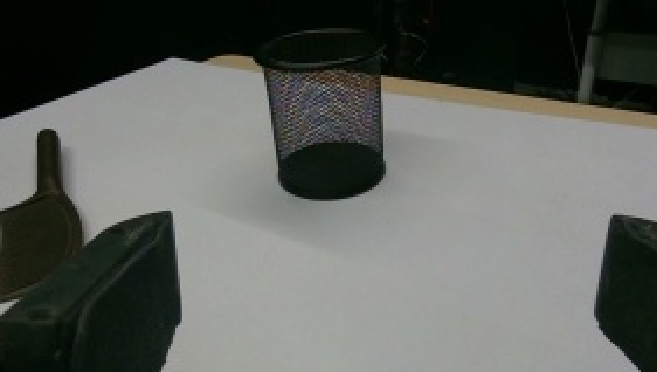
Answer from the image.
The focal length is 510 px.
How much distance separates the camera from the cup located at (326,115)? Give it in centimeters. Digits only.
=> 33.0
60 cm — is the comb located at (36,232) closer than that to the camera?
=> Yes.
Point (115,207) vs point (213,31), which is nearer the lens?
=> point (115,207)
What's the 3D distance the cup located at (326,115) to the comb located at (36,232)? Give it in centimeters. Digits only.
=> 21.1
